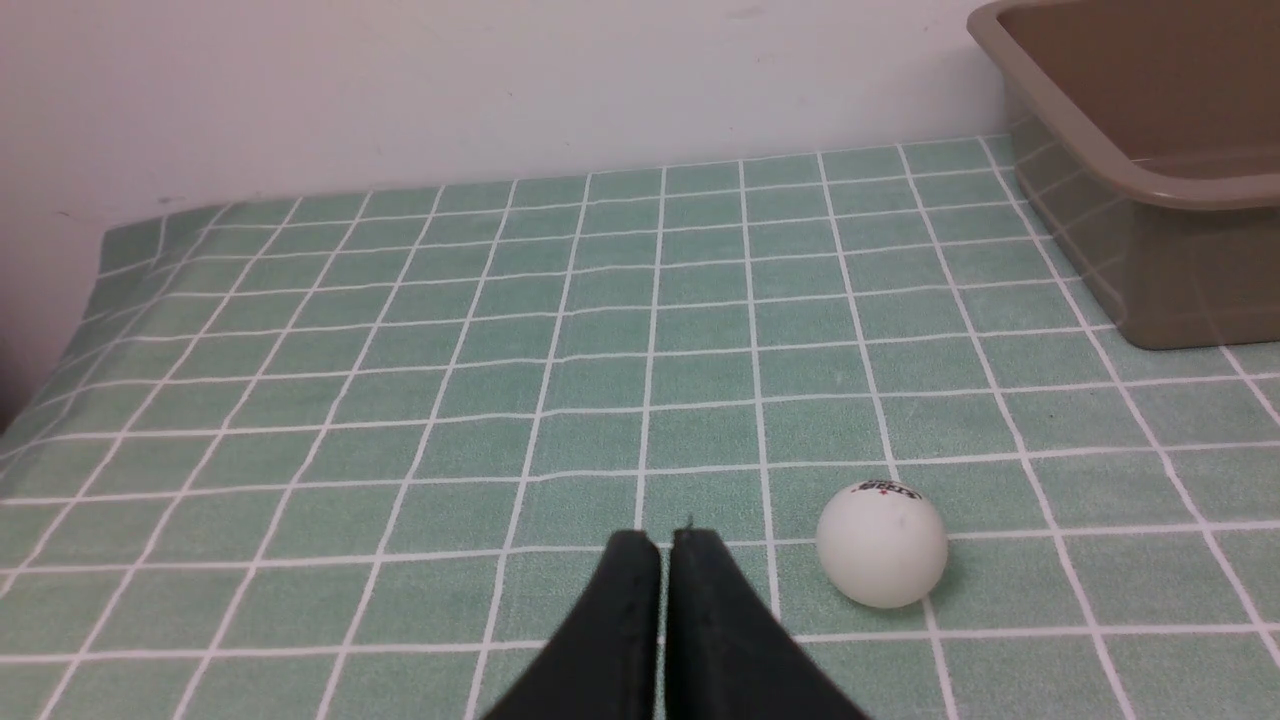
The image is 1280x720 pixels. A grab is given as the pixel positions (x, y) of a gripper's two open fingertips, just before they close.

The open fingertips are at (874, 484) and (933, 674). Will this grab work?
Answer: Yes

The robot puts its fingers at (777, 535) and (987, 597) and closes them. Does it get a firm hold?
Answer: Yes

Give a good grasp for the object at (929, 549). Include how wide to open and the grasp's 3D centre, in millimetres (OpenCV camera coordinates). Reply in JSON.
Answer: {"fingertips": [[752, 585], [1000, 544]], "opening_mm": 81, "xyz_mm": [74, 61, 286]}

